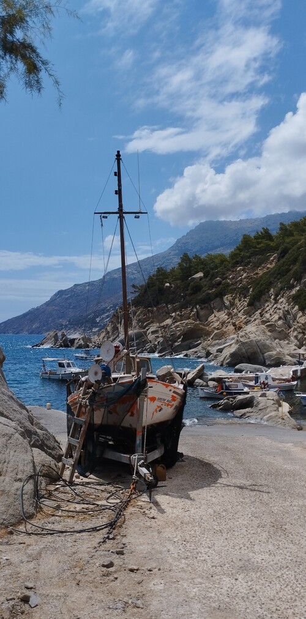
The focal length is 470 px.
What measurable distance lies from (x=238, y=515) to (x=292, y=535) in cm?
106

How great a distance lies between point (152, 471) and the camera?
1021 cm

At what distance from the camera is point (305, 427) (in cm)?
2294

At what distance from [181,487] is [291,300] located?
195 ft

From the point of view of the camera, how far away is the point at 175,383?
13117mm

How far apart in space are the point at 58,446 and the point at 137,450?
243 centimetres

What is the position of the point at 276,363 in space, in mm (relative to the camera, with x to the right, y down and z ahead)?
(14213, 6243, 53750)

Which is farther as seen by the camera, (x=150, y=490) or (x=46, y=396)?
(x=46, y=396)

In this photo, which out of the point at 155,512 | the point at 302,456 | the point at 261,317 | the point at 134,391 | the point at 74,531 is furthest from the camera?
the point at 261,317

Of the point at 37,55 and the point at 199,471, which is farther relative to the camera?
the point at 199,471

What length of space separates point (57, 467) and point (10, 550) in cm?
382

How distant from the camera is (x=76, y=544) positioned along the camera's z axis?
20.5ft

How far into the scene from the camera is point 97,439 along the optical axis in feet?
35.7

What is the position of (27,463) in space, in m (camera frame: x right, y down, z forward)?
(-2.07, 2.56, 7.71)

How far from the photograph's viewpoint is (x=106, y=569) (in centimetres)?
549

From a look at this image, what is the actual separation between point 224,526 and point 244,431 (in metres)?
12.7

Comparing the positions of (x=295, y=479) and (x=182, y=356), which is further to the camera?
(x=182, y=356)

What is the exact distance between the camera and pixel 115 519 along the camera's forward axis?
23.4 feet

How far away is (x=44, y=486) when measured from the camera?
8352 mm

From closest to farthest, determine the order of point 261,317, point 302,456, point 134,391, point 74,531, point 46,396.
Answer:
point 74,531
point 134,391
point 302,456
point 46,396
point 261,317

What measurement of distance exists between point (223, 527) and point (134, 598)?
2.62 metres

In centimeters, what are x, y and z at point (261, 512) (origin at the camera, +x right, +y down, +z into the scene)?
(185, 345, 793)

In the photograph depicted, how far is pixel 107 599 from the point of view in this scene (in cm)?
487
